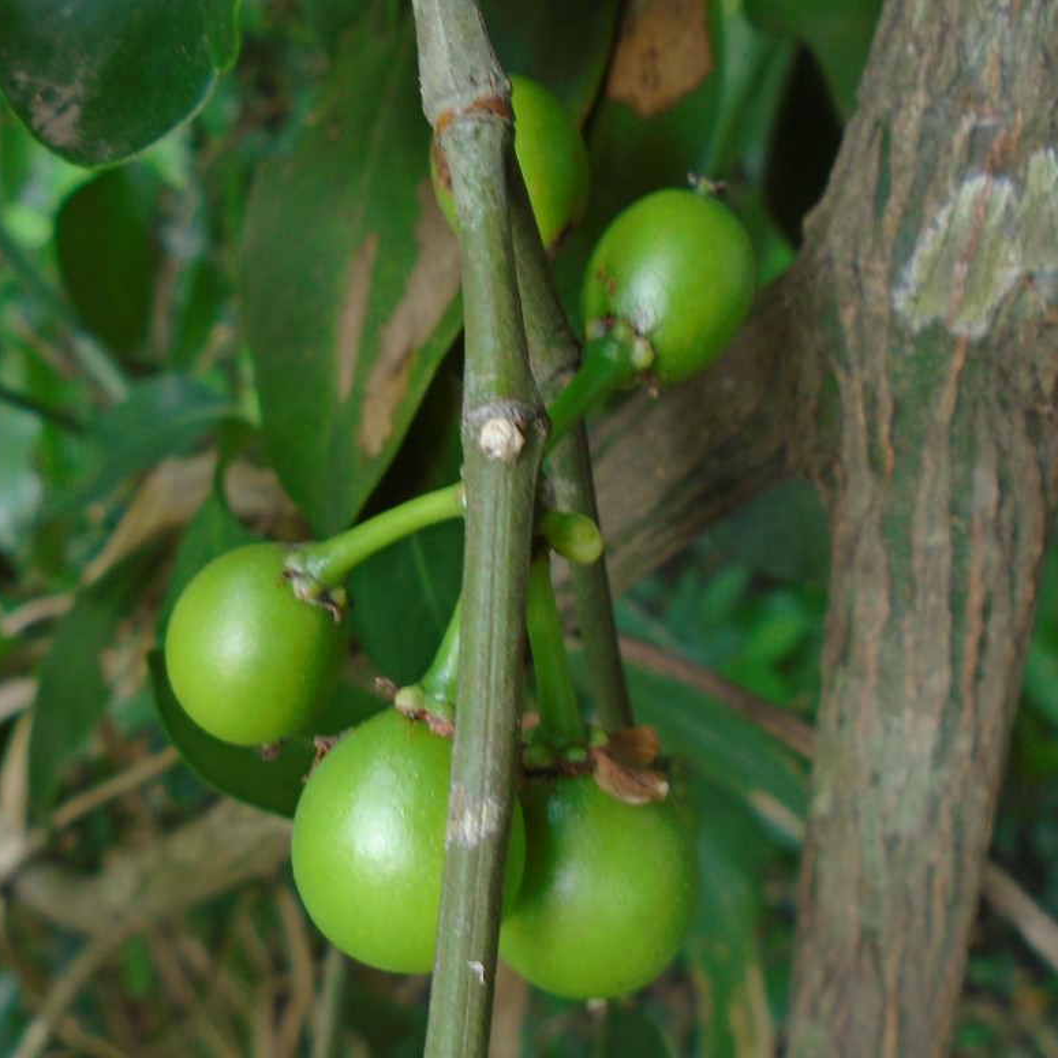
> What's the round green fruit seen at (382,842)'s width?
2.3 centimeters
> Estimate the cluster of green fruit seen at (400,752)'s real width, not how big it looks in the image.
5.2 centimeters
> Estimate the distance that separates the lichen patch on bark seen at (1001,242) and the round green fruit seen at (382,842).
9.0 centimeters
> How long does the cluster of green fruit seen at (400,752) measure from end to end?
8.2 centimeters
